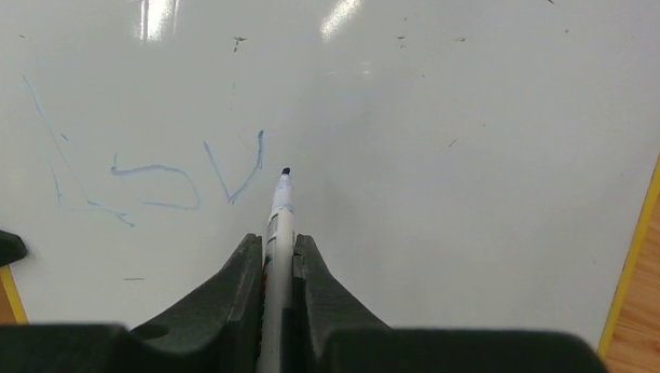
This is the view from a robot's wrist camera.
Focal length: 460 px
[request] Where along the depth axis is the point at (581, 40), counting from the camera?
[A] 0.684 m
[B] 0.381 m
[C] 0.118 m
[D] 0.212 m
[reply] D
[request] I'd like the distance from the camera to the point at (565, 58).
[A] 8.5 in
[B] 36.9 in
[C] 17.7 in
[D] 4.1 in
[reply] A
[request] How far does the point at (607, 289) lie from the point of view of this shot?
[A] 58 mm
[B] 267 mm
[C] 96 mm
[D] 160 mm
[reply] B
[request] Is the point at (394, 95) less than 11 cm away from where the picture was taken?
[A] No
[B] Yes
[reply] A
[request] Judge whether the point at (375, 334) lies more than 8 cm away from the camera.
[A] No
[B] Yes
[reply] A
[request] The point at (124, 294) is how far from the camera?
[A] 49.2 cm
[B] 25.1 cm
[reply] B
